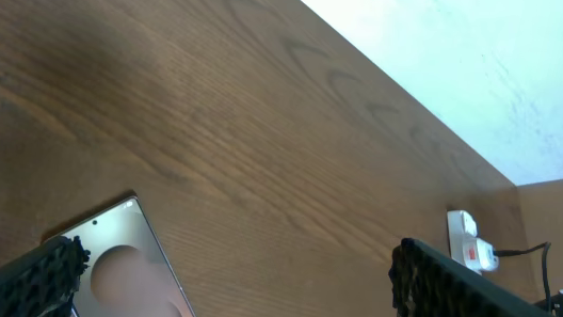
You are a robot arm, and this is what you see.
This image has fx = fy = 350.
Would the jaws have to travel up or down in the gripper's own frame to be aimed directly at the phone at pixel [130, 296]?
Down

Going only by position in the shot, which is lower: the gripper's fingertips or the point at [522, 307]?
The point at [522, 307]

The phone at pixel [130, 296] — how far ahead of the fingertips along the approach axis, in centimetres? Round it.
11 cm

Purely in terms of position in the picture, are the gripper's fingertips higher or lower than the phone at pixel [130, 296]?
Higher

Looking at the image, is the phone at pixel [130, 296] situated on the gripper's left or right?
Left

